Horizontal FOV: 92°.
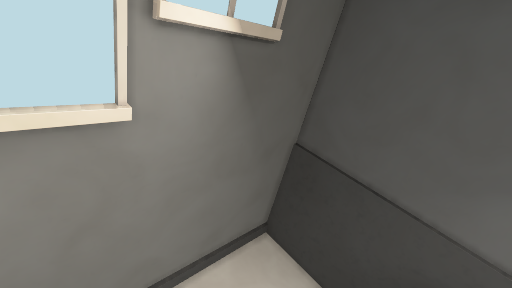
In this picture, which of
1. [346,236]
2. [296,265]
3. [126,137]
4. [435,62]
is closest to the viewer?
[126,137]

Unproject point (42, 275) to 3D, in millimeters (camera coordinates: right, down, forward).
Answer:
(-889, 548, 1033)

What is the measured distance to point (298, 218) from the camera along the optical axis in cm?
202.1

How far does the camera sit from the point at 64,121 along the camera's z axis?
2.508ft

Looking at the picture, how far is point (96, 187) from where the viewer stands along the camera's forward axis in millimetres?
1006

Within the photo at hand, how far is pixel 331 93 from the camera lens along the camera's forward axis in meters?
1.684

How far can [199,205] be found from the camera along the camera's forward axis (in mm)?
1519

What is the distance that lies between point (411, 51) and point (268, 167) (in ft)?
3.714

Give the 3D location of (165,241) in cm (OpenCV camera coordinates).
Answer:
(-53.5, 57.6, 146.6)

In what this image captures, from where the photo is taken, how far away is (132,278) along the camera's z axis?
142.6cm

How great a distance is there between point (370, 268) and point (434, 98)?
1.134m

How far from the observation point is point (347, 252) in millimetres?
1749

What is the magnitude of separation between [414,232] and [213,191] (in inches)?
47.16

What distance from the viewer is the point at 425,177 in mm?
1370

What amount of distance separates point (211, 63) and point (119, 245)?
100.0cm

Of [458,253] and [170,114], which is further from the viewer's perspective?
[458,253]

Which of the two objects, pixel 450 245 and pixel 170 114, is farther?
pixel 450 245

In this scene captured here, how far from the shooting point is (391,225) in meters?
1.504

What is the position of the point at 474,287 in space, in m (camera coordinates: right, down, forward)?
(1.111, 0.730, 1.260)

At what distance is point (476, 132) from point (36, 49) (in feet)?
5.734

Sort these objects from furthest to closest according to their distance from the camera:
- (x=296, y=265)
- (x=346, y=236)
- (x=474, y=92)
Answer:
(x=296, y=265)
(x=346, y=236)
(x=474, y=92)

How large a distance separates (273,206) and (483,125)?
152.7 cm

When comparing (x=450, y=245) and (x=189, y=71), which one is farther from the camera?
(x=450, y=245)
